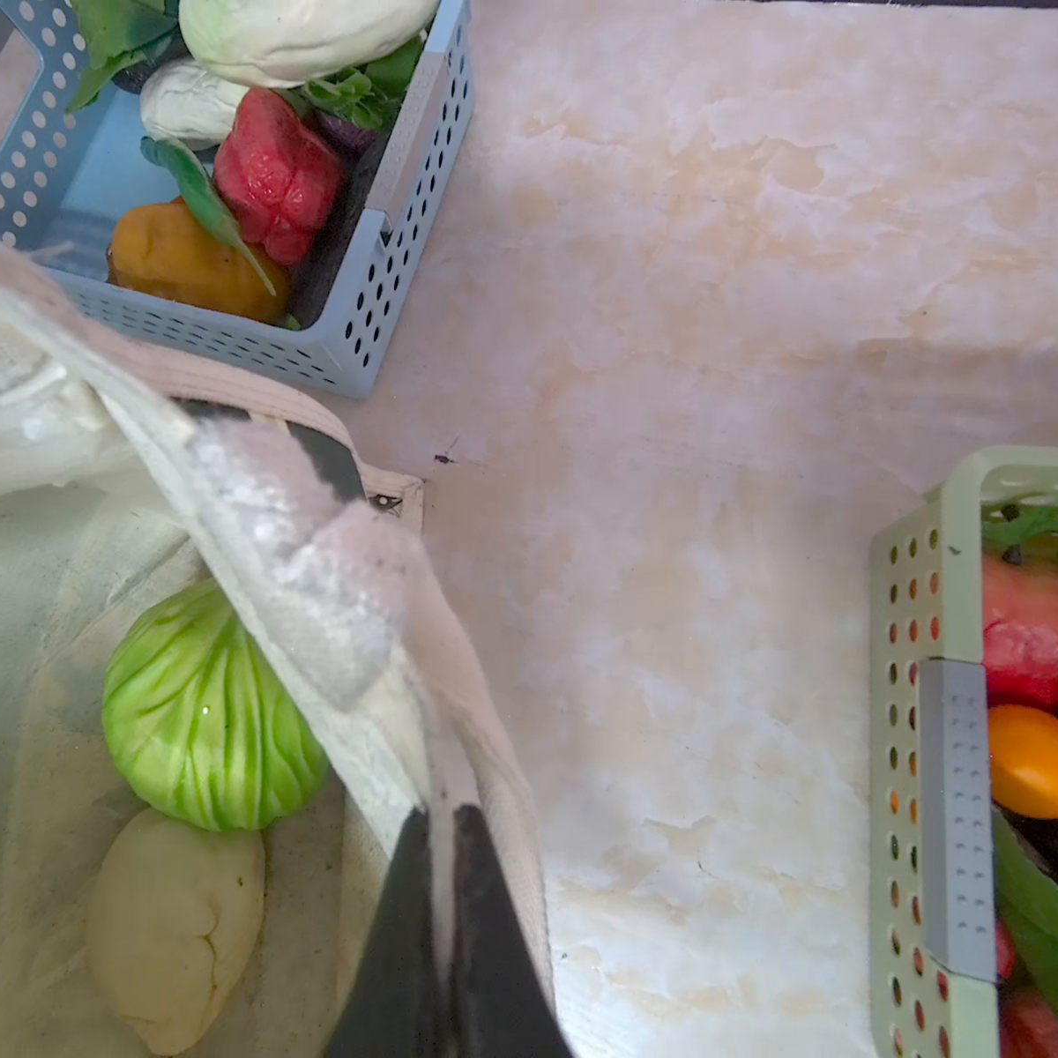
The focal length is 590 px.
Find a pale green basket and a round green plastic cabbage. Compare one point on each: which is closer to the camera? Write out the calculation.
Pale green basket: pixel (935, 905), depth ≈ 17.0 cm
Round green plastic cabbage: pixel (217, 751), depth ≈ 21.5 cm
Comparison: 17.0 < 21.5
Answer: pale green basket
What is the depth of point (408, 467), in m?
0.318
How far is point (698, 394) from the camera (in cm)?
29.5
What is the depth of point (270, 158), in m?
0.280
